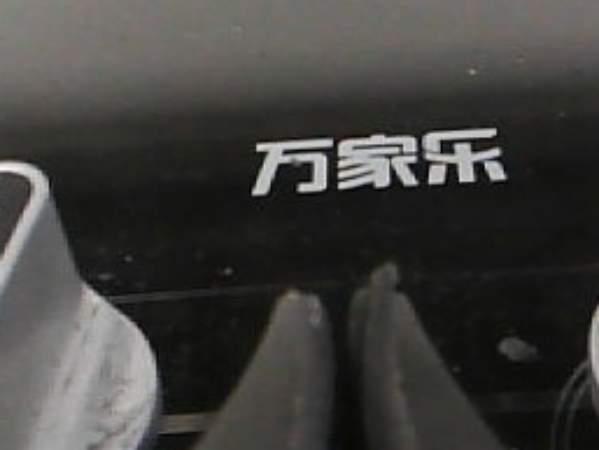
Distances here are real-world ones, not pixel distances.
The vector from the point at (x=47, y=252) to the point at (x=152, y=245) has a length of 58 mm.
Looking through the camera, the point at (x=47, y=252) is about 148 mm away.
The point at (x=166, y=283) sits 199 mm from the camera.
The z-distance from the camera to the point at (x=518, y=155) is 215 mm.
